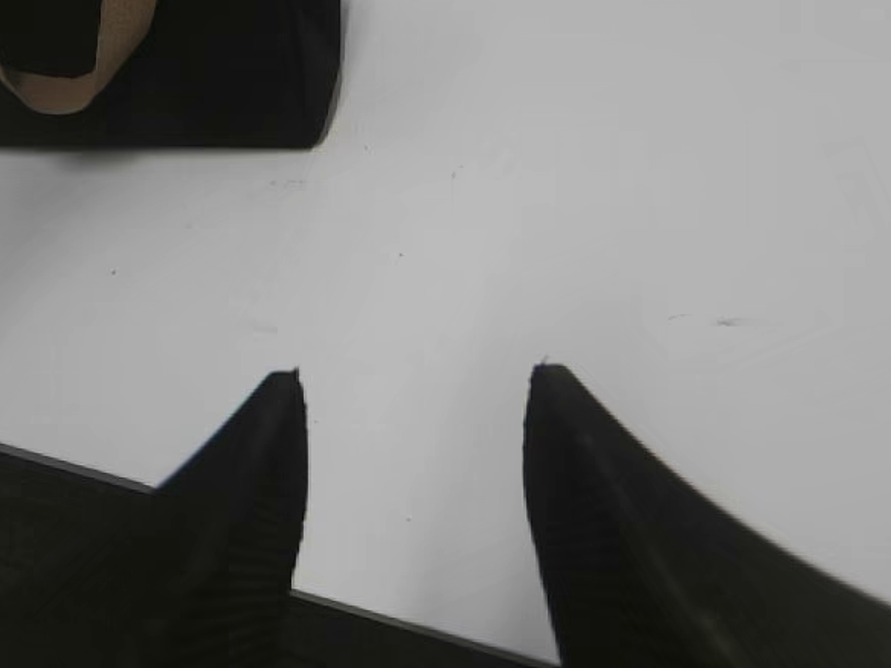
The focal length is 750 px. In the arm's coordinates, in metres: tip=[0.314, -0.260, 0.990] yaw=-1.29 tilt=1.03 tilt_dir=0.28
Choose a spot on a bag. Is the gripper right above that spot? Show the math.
Bag: at (225, 41)
Going straight down, the gripper lands at: (406, 650)
Error right in the picture ≈ -0.095 m
Error up in the picture ≈ 0.276 m
Picture right, in the arm's axes = (cos(yaw), sin(yaw)) = (cos(-1.29), sin(-1.29)) = (0.277, -0.961)
Picture up, in the arm's axes = (-sin(yaw), cos(yaw)) = (0.961, 0.277)
Move = error right × picture right + error up × picture up = -0.095 × (0.277, -0.961) + 0.276 × (0.961, 0.277) = (0.239, 0.168) m
New position = tip + move = (0.314, -0.260) + (0.239, 0.168) = (0.553, -0.092) m
Distance to move = √(0.239² + 0.168²) = 0.292 m
Lined up (within 0.02 m)? 0.292 ≥ 0.02, so no
